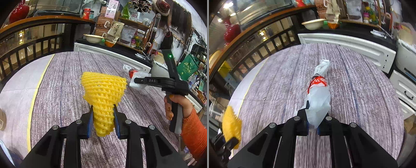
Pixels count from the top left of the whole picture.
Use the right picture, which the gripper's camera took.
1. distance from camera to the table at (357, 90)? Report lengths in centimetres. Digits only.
16.5
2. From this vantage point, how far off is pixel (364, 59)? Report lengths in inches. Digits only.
8.8
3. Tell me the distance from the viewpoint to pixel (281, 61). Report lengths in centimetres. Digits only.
34.8
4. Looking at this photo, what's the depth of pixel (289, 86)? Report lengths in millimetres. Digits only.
230
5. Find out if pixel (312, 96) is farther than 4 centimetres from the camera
yes
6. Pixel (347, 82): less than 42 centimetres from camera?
yes
